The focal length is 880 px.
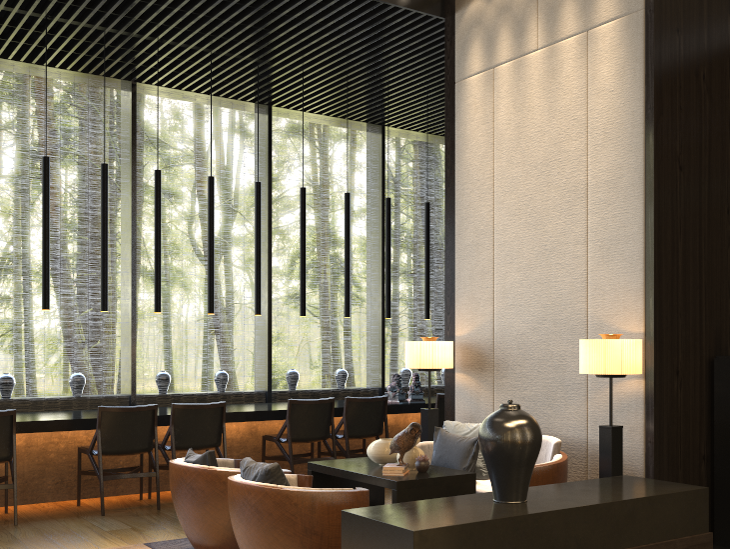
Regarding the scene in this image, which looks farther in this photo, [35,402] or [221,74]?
[221,74]

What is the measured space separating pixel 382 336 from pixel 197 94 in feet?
11.2

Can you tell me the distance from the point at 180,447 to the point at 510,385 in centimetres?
275

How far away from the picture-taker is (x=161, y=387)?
918 centimetres

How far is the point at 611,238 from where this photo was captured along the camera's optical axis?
5.67m

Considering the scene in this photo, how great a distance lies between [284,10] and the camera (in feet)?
23.8

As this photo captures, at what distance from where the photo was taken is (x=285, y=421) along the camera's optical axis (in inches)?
303

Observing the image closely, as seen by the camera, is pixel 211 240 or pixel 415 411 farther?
pixel 415 411

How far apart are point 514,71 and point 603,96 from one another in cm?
95

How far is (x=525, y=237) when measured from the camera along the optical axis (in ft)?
20.9

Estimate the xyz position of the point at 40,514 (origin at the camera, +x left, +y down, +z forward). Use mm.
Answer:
(2470, 1829, 6777)

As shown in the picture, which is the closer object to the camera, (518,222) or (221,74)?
(518,222)

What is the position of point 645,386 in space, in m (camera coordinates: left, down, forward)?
(-1.74, 0.69, 5.37)

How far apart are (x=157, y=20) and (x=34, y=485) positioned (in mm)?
3938

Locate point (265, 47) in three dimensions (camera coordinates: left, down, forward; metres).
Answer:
(0.89, -2.04, 8.26)

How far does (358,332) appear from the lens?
10.5 m

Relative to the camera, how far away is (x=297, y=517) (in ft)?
13.9

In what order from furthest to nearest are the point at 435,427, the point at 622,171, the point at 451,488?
the point at 435,427 > the point at 622,171 > the point at 451,488

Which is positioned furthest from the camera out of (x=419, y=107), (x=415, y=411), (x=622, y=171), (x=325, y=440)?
(x=419, y=107)

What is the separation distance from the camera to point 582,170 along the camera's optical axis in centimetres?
593

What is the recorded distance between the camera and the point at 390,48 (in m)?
8.19

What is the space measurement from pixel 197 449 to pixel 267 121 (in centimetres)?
414

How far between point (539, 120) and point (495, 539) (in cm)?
347
